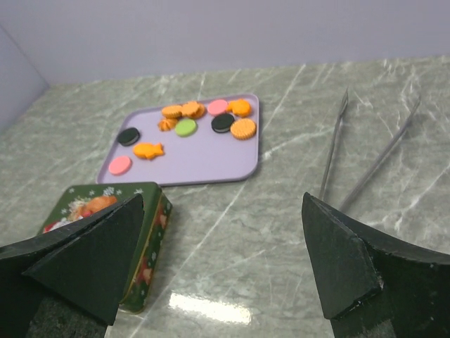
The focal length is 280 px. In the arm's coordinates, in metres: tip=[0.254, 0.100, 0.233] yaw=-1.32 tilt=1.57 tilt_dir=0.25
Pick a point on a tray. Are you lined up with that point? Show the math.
Tray: at (208, 156)
Going straight down, the gripper lands at: (276, 307)
Gap right in the picture ≈ -0.097 m
Gap up in the picture ≈ 0.253 m
Picture right, in the arm's axes = (cos(yaw), sin(yaw)) = (cos(-1.32), sin(-1.32)) = (0.248, -0.969)
Picture up, in the arm's axes = (-sin(yaw), cos(yaw)) = (0.969, 0.248)
Move = gap right × picture right + gap up × picture up = -0.097 × (0.248, -0.969) + 0.253 × (0.969, 0.248) = (0.221, 0.157) m
Goal = tip + move = (0.254, 0.100) + (0.221, 0.157) = (0.475, 0.257) m
Length of the move = √(0.221² + 0.157²) = 0.271 m
Lined up (within 0.02 m)? 0.271 ≥ 0.02, so no
